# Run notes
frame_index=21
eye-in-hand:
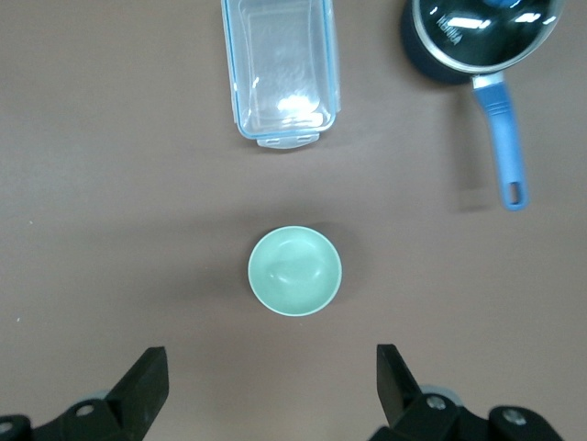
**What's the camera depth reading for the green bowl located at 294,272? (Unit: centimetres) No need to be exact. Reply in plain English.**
The green bowl located at 294,272 sits about 56 centimeters away.

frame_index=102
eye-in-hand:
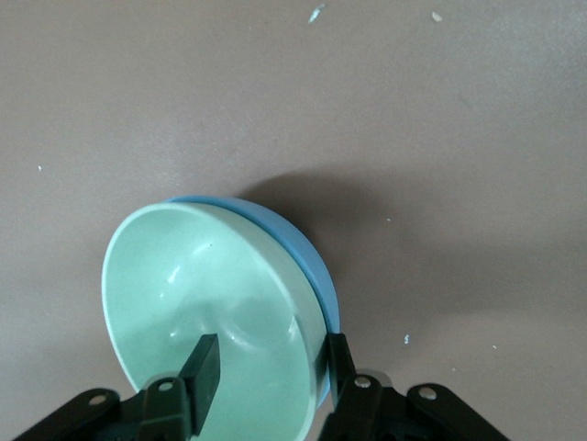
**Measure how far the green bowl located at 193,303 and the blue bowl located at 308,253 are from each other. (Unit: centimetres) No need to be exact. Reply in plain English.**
Best guess: 9 centimeters.

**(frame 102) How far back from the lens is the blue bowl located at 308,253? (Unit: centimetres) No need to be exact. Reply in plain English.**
The depth is 16 centimeters.

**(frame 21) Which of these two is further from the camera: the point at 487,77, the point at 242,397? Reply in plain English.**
The point at 242,397 is further away.

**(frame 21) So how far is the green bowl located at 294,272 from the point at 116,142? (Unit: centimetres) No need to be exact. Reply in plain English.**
Somewhere around 34 centimeters.

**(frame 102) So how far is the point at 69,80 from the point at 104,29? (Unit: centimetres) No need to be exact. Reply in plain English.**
I'd say 5 centimeters.

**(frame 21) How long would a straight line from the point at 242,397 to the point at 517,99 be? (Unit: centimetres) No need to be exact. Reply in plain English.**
Just about 64 centimeters.

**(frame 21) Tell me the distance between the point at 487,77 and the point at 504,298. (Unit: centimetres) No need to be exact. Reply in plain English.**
34 centimeters or so.

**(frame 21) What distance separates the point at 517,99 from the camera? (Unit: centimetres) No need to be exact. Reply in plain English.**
The depth is 51 centimeters.

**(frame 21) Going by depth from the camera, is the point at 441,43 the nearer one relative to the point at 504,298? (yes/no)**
Yes.

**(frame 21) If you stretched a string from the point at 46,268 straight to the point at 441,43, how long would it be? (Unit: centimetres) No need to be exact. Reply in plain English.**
Straight line: 68 centimeters.

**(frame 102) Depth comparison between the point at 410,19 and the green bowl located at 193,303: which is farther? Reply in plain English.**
The green bowl located at 193,303 is further away.

